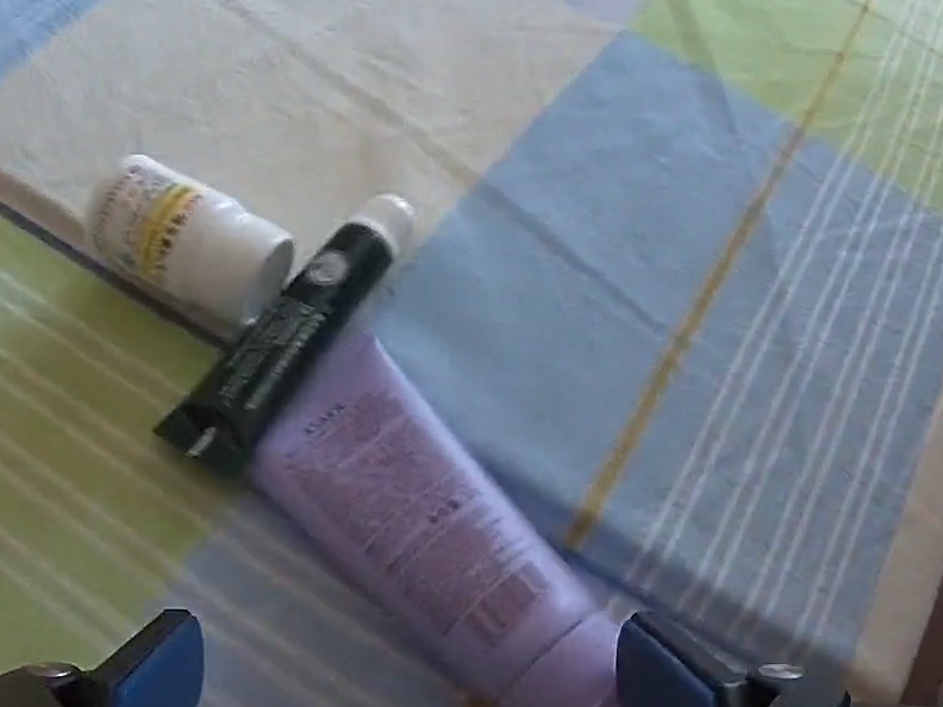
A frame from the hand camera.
**Question:** For my lab report, what is the width of the white bottle (meters)?
**Answer:** 0.030 metres.

**Question:** Can you tell how far the white bottle is from the camera (meters)?
**Answer:** 0.197 metres.

